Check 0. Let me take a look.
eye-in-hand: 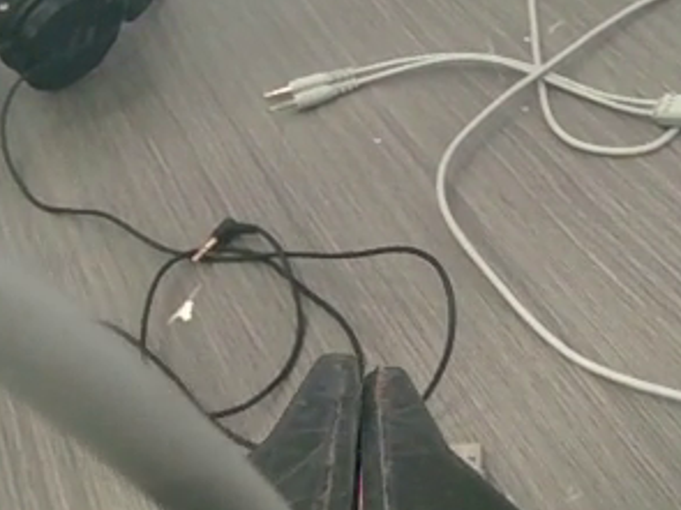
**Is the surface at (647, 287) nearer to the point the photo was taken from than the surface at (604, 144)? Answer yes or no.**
yes

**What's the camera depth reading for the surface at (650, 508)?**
roughly 33.3 cm

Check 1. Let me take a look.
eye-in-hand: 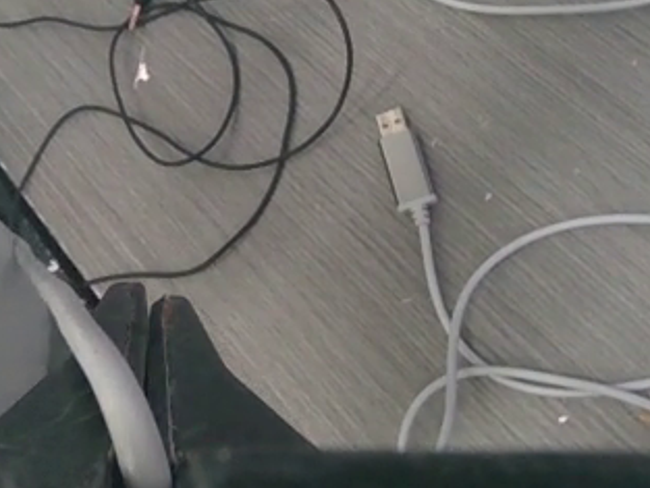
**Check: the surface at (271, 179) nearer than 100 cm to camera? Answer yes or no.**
yes

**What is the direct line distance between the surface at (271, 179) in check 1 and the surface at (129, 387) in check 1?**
roughly 34.8 cm

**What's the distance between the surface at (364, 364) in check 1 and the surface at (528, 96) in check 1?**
roughly 13.6 cm

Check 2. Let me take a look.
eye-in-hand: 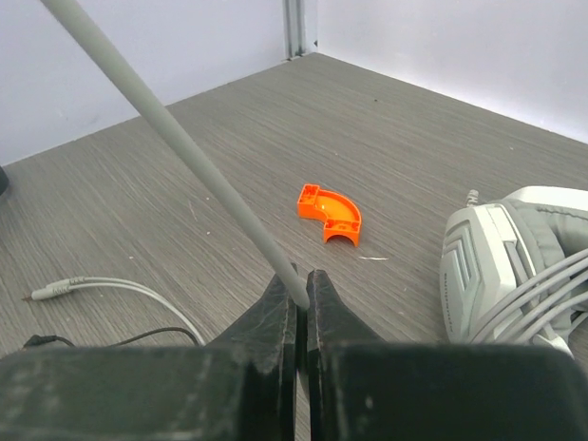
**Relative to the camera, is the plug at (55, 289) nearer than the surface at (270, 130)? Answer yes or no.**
yes

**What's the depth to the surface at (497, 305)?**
roughly 21.4 cm

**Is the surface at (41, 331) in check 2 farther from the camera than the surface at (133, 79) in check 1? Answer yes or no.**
no

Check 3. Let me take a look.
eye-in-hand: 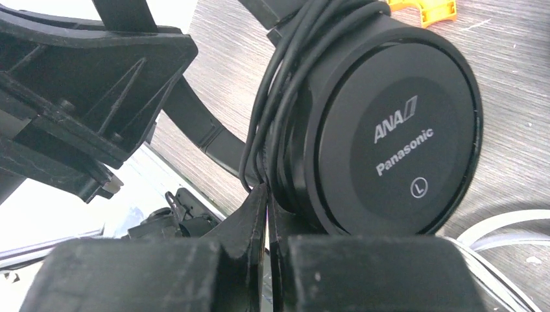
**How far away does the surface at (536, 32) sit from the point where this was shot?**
roughly 26.5 cm

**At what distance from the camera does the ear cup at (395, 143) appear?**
roughly 10.2 cm

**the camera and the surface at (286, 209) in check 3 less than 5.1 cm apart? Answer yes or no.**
no

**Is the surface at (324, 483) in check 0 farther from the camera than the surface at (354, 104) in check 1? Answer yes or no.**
no

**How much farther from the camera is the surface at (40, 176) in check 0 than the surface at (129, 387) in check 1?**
42.7 cm

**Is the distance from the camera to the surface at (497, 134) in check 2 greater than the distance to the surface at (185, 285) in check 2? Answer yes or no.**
yes

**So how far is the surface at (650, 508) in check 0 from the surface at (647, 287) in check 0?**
roughly 9.9 cm

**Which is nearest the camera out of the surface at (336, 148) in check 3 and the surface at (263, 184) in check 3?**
the surface at (336, 148) in check 3

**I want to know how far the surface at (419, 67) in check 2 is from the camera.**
roughly 64.8 cm

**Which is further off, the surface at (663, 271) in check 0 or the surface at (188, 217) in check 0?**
the surface at (188, 217) in check 0

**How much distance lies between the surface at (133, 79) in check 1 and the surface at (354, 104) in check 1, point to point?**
roughly 12.9 cm

